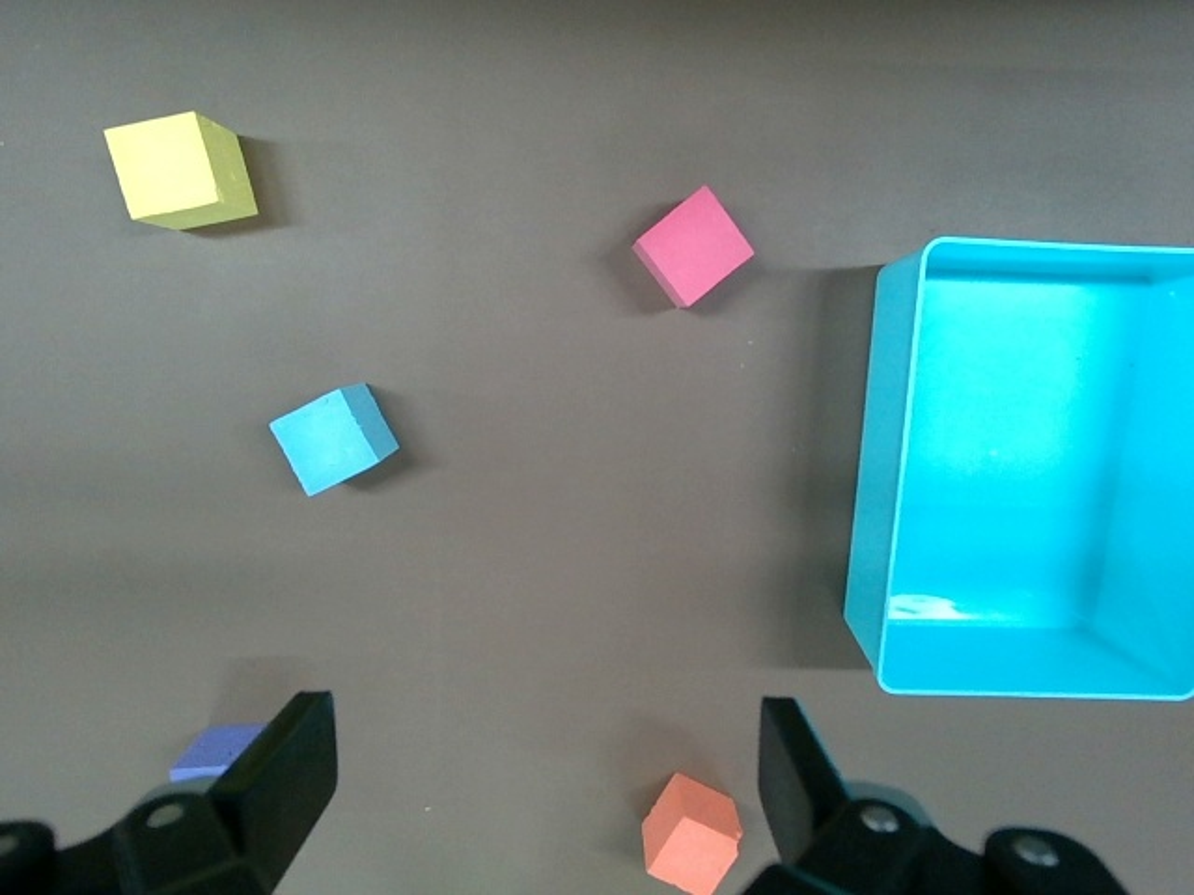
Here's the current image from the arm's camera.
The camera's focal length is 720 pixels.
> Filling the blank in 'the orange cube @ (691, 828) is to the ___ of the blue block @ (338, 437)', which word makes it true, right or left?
right
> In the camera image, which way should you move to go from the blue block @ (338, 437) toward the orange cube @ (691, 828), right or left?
right
